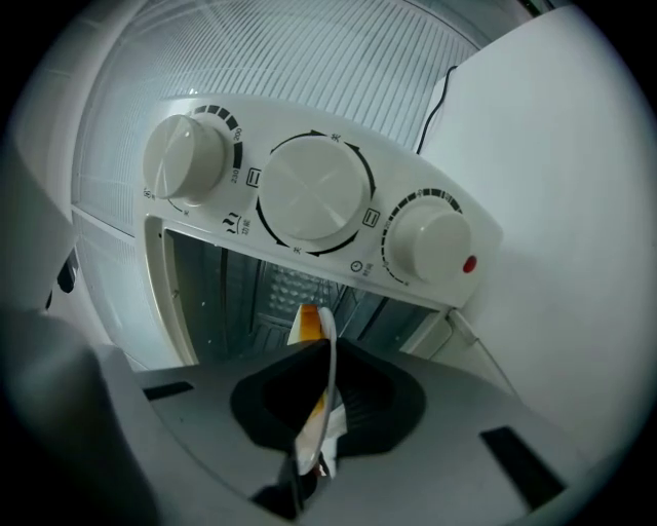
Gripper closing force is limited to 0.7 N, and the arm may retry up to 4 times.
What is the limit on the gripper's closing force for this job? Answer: The gripper's closing force is limited to 0.7 N.
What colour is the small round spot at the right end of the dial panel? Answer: Red
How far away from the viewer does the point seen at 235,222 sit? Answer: Approx. 6.6 centimeters
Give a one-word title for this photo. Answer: Appliance
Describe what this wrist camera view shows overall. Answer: A gripper is in front of a white appliance that looks like a small oven, with a panel of round dials above an opening. Something white and orange is between the gripper's jaws. Pale surfaces surround the appliance, and a dark cable runs behind it.
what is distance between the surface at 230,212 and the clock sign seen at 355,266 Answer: Approx. 6.8 centimeters
